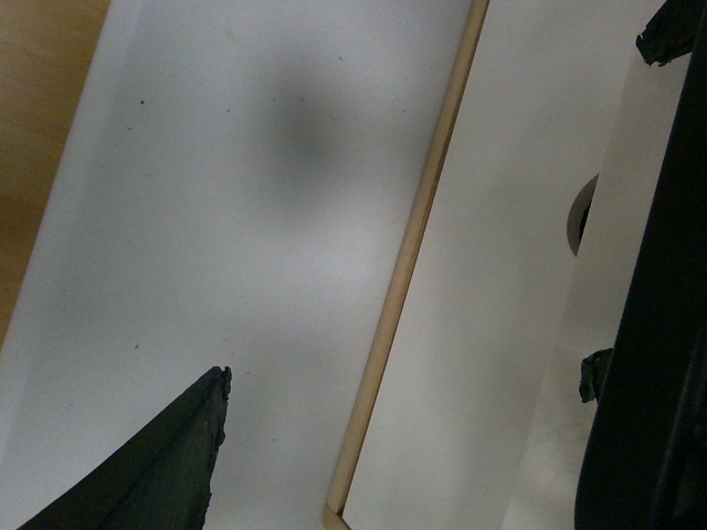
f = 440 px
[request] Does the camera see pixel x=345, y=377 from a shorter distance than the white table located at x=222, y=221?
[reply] No.
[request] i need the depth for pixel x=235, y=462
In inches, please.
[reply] Around 8.7 inches.
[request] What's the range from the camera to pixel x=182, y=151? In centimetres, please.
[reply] Looks like 19.8 centimetres.
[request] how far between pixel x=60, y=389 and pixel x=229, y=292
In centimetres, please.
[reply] Best guess: 8.2 centimetres.
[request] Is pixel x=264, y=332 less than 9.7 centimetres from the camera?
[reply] No.
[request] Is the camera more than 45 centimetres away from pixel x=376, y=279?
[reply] No.
